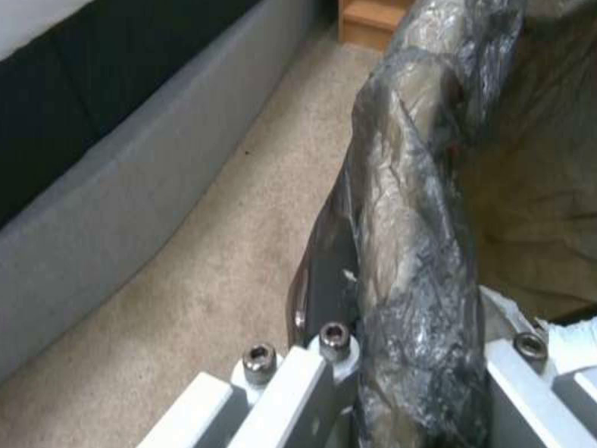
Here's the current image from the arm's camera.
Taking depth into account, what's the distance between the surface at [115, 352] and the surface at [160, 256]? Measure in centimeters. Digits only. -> 15.4
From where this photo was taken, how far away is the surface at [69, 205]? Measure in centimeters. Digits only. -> 53.2
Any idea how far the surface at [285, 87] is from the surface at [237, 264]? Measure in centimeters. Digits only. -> 44.1
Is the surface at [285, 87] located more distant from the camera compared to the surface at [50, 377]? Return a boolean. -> true
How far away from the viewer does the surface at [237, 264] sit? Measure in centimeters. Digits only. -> 67.8
